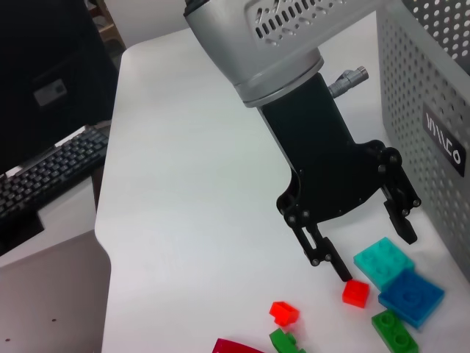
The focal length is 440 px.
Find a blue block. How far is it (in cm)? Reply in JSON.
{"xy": [410, 296], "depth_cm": 30.8}
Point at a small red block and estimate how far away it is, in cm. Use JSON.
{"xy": [355, 294], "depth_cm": 32.1}
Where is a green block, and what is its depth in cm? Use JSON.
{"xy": [389, 326], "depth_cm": 29.7}
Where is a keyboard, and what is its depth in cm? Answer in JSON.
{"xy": [26, 191], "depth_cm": 85.2}
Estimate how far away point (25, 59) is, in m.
0.694
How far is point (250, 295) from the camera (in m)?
0.353
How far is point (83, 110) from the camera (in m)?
0.807
